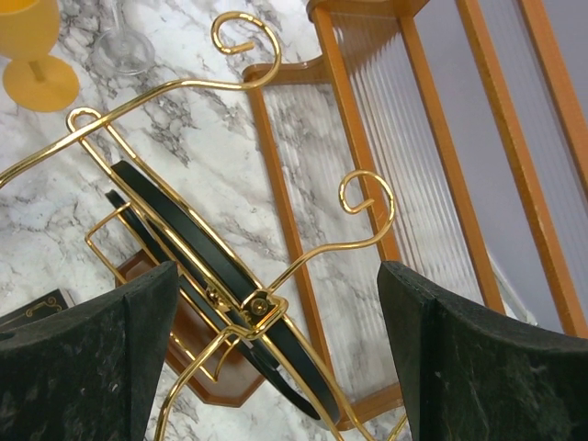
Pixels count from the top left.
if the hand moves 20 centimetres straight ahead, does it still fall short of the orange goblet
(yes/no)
yes

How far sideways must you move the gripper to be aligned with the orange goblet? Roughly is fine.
It comes to 29 centimetres to the left.

